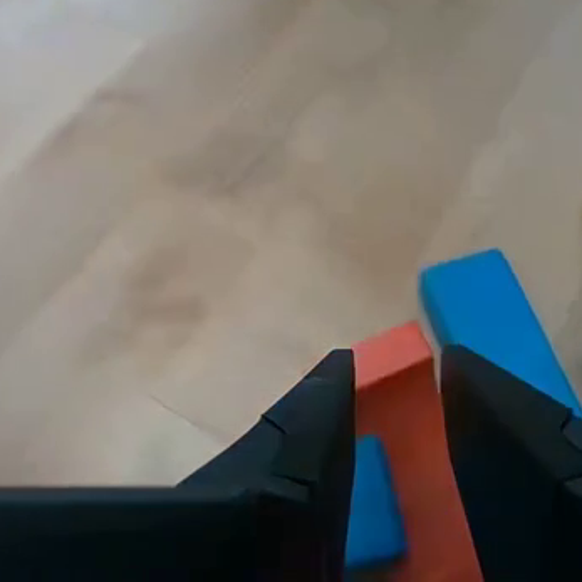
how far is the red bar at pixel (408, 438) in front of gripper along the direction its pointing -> 0.8 centimeters
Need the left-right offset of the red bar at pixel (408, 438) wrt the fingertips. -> right: 0.5 centimeters
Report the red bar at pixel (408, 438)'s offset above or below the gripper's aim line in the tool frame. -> down: 1.9 centimeters
